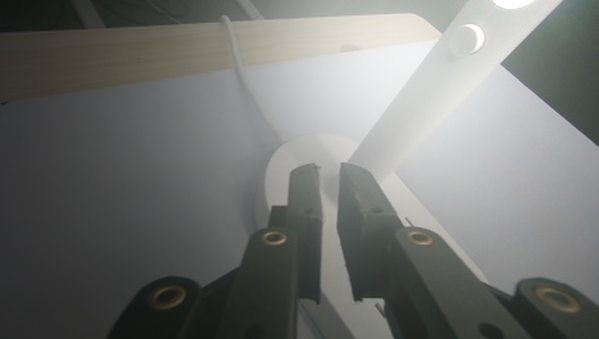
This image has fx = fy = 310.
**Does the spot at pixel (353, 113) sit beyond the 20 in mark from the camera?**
no

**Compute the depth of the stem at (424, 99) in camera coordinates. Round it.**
5 in

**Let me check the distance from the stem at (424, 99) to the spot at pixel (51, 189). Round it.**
8 in

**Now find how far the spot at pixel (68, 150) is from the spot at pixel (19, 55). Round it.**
4 in

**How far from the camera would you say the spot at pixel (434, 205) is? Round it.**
10 in

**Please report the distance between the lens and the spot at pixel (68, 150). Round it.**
7 in

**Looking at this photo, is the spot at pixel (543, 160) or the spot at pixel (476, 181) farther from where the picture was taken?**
the spot at pixel (543, 160)

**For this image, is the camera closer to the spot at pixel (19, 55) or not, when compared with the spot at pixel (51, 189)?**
no

